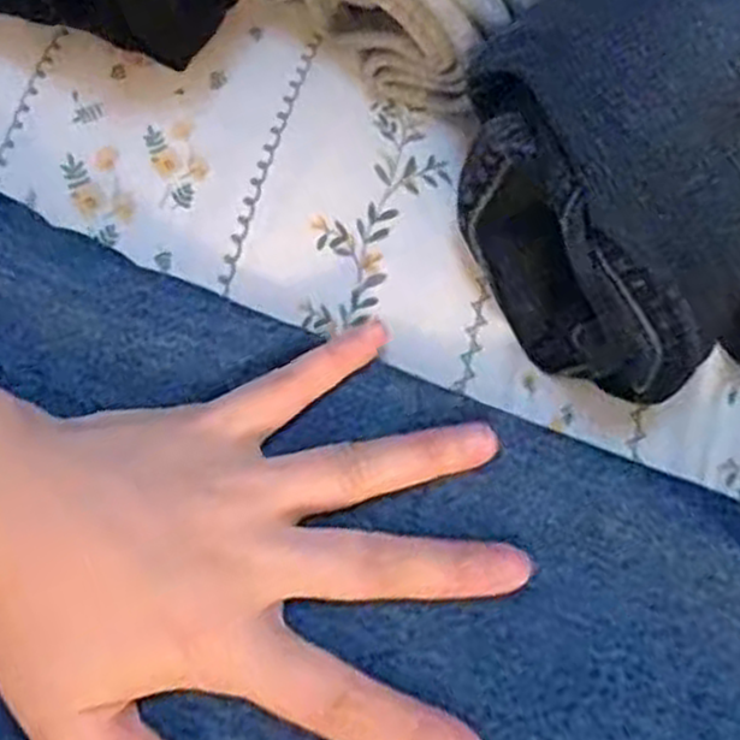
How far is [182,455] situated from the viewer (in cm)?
28.8

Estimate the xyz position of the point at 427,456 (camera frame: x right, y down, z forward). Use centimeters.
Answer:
(1.7, 2.4, 29.9)

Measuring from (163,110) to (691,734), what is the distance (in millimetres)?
266

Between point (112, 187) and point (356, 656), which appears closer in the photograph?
point (356, 656)

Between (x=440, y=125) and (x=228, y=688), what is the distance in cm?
20.4

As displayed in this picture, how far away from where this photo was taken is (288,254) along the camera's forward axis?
330 mm

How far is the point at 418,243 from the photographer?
331 mm

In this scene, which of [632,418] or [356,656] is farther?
[632,418]

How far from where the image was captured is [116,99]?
33.9cm

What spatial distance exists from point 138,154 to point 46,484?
0.13 meters

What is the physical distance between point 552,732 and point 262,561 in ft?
0.31

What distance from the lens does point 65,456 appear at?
0.28m

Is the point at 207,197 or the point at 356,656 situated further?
the point at 207,197

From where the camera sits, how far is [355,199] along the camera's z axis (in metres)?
0.34

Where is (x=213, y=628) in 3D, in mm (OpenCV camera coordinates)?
(-46, 70, 280)

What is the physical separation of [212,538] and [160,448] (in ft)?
0.10

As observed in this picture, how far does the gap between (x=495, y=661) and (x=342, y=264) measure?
0.14 meters

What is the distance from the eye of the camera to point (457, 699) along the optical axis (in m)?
0.29

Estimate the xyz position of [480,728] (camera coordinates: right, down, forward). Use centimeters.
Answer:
(3.0, 9.8, 29.2)

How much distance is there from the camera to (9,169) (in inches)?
13.13

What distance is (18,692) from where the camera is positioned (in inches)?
10.64
